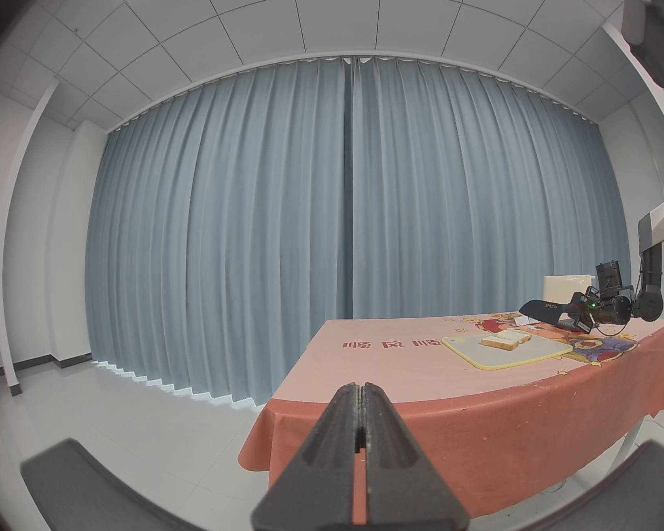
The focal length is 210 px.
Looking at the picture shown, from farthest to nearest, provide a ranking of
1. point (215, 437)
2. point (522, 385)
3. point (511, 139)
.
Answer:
point (511, 139) > point (215, 437) > point (522, 385)

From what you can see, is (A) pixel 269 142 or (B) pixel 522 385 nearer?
(B) pixel 522 385

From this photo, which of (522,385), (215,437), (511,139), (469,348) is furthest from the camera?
(511,139)

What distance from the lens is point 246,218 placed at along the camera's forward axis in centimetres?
139.7

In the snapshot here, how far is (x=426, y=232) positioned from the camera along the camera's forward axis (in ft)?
4.186

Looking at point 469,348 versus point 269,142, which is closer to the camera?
point 469,348

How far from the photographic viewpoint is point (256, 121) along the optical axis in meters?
1.438

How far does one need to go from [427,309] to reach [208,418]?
1636mm

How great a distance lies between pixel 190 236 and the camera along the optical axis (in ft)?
4.750

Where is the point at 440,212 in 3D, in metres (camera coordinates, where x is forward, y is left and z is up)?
(1.261, -0.707, 0.357)

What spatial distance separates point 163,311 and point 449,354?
1.920m

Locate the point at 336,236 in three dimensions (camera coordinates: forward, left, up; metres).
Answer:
(1.274, -0.026, 0.177)

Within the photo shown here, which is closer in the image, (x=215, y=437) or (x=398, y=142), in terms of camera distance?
(x=215, y=437)

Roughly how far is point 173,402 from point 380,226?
1.998 m

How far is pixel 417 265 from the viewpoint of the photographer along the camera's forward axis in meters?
1.239

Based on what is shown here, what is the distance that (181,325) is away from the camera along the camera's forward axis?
1.422m

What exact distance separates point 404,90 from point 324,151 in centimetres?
86.6

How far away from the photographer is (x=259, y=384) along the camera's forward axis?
4.391ft

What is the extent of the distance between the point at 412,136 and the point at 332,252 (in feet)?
3.349

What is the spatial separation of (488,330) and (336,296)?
869 millimetres

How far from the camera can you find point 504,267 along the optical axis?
118.6 cm

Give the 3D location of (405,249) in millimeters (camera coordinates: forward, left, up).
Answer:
(1288, -463, 107)

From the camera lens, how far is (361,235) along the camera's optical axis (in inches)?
50.33
